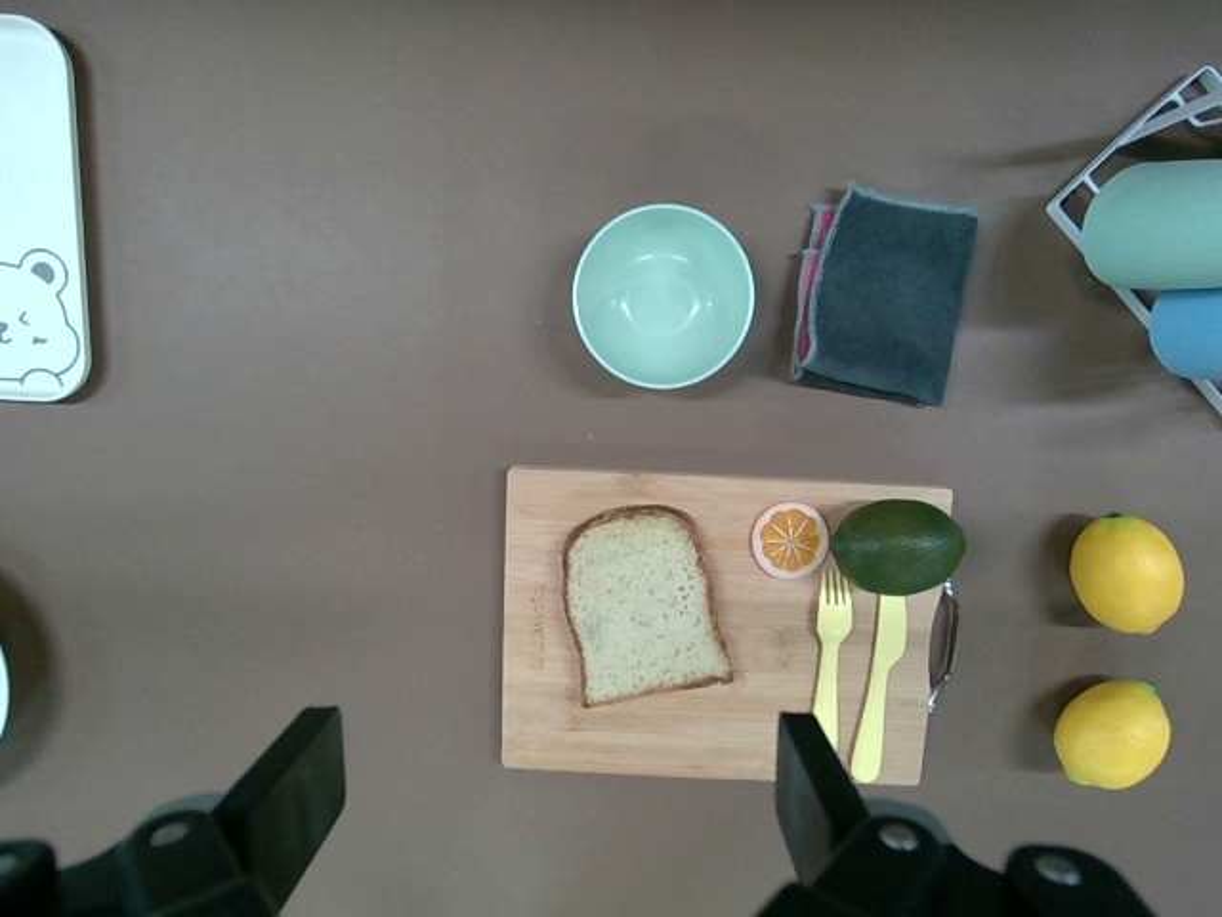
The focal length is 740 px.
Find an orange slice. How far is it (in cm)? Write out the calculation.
Position in the image: (791, 530)
Endpoints: (789, 503), (789, 577)
Size in the image = 577 − 503 = 74 px
Actual size ≈ 5.6 cm
Depth = focal length × actual size ÷ size in the image = 740 × 5.6 ÷ 74 = 56.0 cm
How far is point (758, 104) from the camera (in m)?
0.519
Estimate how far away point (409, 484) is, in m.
0.561
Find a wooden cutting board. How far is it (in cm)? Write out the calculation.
Position in the image: (715, 730)
Endpoints: (715, 776), (729, 478)
Size in the image = √((729 − 715)² + (776 − 478)²) = 298 px
Actual size ≈ 23.5 cm
Depth = focal length × actual size ÷ size in the image = 740 × 23.5 ÷ 298 = 58.4 cm
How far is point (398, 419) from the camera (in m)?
0.554
